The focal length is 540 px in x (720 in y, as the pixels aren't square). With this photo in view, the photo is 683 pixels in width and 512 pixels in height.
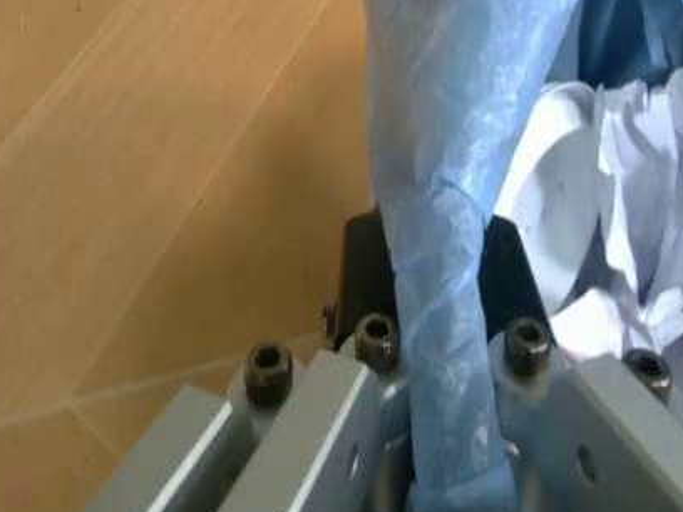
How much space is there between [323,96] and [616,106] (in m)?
0.31

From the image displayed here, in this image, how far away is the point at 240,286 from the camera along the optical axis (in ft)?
1.34

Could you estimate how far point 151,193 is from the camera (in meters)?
0.42

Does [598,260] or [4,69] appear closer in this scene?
[598,260]

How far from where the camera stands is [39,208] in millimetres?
413

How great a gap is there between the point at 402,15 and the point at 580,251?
0.332 feet

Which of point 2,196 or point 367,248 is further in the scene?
point 2,196

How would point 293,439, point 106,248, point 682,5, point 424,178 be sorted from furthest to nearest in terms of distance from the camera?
point 106,248
point 682,5
point 424,178
point 293,439

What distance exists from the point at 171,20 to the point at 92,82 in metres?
0.07

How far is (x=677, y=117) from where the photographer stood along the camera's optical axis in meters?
0.18

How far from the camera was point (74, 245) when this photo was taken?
16.06 inches

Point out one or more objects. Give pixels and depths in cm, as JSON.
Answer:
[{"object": "white round disc", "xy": [551, 174], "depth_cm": 17.5}]

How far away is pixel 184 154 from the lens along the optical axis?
43.3 centimetres

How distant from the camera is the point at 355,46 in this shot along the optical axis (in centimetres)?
47.1

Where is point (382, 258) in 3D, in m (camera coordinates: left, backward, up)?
(-0.009, -0.114, 0.000)

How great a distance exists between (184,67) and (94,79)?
0.07 meters

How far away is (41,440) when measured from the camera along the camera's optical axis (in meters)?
0.37

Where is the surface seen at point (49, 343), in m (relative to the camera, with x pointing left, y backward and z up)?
(0.201, -0.389, -0.045)
